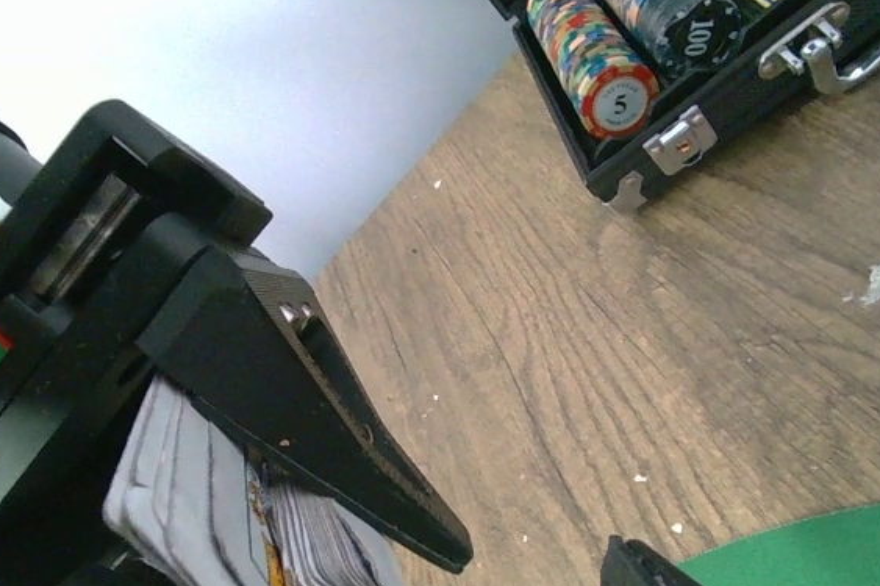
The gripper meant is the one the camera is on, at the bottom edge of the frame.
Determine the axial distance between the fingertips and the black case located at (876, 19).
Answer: 0.209 meters.
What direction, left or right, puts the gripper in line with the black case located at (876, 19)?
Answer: Right.
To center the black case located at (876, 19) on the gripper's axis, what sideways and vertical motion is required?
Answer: 0.178 meters to the right, 0.091 meters up.
